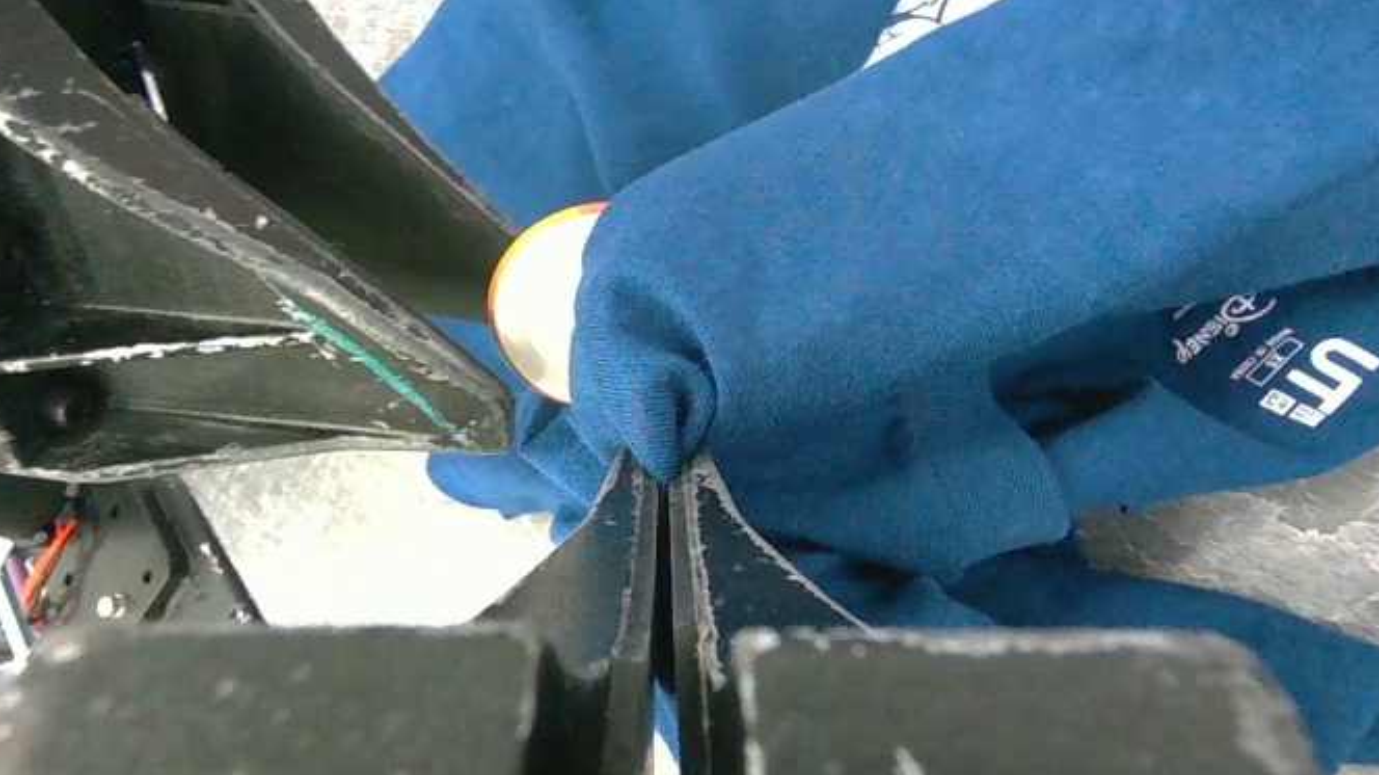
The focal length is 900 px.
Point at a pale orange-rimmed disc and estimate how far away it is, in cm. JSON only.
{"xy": [530, 298], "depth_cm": 15.0}
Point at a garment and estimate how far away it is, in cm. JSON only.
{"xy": [1068, 264], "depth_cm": 13.9}
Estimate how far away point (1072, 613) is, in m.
0.201
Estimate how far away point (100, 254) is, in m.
0.135
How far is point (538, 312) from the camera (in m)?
0.149
